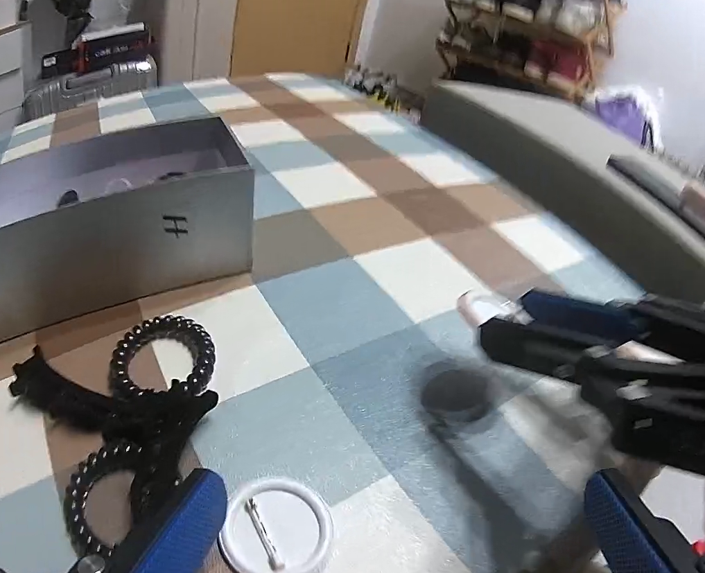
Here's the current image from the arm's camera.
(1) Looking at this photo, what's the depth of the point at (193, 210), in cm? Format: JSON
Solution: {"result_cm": 19.7}
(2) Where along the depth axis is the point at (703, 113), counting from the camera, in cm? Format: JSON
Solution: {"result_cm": 96.1}
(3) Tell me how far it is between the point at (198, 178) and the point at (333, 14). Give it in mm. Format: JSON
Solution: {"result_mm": 2396}
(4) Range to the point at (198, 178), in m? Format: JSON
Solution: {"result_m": 0.188}
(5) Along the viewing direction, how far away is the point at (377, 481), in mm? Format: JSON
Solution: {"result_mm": 152}
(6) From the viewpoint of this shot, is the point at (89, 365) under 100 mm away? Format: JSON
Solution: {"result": false}
